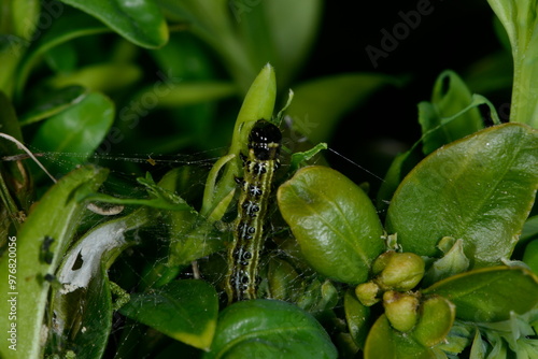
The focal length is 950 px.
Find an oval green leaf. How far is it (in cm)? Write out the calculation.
Pixel: (331, 223)
Edge pixels: (298, 171), (367, 276)
Span in pixels = √((367 − 298)² + (276 − 171)²) = 126 px
Physical span ≈ 1.1 cm
Distance = focal length × physical span / span in pixels = 950 × 1.1 / 126 = 8.3 cm
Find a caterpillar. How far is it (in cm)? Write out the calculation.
Pixel: (253, 210)
Edge pixels: (238, 300), (266, 121)
Span in pixels = √((266 − 238)² + (300 − 121)²) = 181 px
Physical span ≈ 1.8 cm
Distance = focal length × physical span / span in pixels = 950 × 1.8 / 181 = 9.4 cm
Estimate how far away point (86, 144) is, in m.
0.112
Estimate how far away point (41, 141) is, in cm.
11.2
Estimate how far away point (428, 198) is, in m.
0.087
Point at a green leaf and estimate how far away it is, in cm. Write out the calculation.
Pixel: (241, 131)
Edge pixels: (207, 215), (272, 68)
Span in pixels = √((272 − 207)² + (215 − 68)²) = 161 px
Physical span ≈ 1.5 cm
Distance = focal length × physical span / span in pixels = 950 × 1.5 / 161 = 8.9 cm
